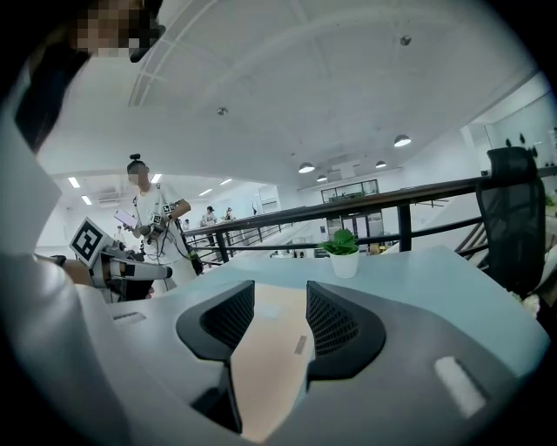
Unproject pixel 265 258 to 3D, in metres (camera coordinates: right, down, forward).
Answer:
(-0.088, 0.257, 0.793)

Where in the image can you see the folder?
[266, 357]

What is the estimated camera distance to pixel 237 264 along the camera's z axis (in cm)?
76.7

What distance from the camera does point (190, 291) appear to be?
47.5cm

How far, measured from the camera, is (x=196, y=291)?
1.559 feet

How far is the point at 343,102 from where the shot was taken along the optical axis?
242.7cm

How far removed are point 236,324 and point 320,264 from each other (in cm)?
56.0

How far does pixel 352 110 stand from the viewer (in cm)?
265.3

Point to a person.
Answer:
(153, 218)

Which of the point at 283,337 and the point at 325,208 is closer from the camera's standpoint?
the point at 283,337

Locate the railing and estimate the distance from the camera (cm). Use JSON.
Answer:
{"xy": [392, 205], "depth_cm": 52.8}

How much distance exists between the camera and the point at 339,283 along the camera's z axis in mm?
389

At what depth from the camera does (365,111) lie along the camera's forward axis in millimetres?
2596

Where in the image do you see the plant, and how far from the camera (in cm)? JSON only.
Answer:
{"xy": [340, 246], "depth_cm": 41.0}

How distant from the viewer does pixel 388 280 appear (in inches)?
12.52

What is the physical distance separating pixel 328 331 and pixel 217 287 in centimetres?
58.1

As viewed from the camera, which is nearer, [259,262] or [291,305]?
[291,305]

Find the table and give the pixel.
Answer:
(435, 280)

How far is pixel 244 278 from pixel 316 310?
0.567 meters

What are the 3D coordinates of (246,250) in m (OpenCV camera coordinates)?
(-0.267, 0.276, 1.048)

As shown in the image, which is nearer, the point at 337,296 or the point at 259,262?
the point at 337,296

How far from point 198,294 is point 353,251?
614 millimetres
